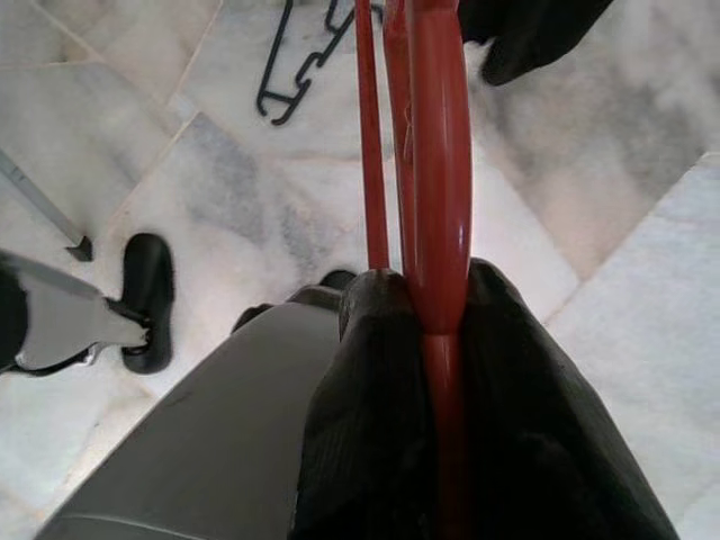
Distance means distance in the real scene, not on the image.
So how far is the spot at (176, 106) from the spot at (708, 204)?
about 75.4 centimeters

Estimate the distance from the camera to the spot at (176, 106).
about 63.1 centimeters

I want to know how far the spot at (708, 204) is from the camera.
about 62.9 centimeters

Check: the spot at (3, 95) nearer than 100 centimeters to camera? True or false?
true

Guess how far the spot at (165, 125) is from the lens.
about 63.3 centimeters

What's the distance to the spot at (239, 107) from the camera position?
about 62.8 centimeters

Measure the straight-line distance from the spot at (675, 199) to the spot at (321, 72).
about 52.2 centimeters

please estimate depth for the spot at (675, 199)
about 62.9 centimeters

